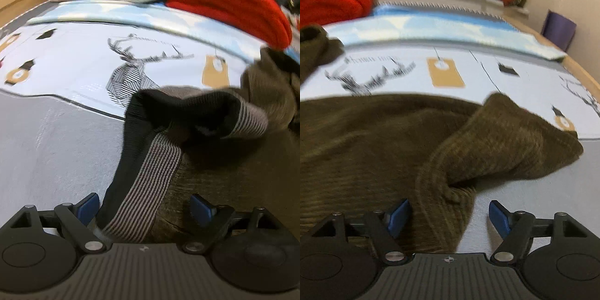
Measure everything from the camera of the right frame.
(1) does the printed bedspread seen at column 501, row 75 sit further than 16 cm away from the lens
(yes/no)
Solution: Yes.
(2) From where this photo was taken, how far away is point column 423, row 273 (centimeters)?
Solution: 4.7 cm.
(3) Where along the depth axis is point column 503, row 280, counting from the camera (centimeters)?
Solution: 4.3 cm.
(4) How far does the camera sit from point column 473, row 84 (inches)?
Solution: 12.0 in.
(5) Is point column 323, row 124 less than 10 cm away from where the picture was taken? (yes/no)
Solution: No.
